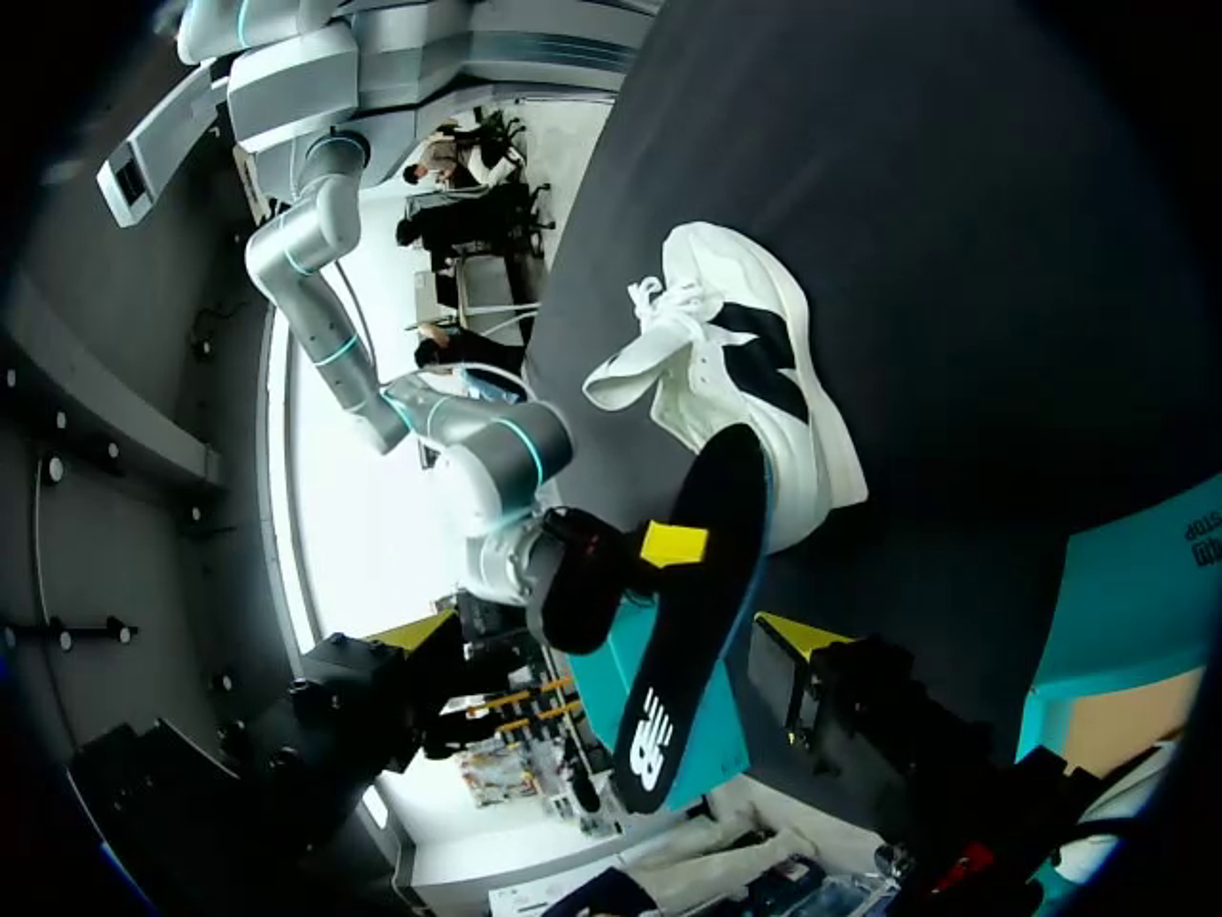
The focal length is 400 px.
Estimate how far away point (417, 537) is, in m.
2.921
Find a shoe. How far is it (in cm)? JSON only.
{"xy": [722, 344], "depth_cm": 26.1}
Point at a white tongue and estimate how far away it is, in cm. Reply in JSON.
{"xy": [631, 373], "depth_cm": 24.7}
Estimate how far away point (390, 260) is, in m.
3.425
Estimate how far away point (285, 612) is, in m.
2.107
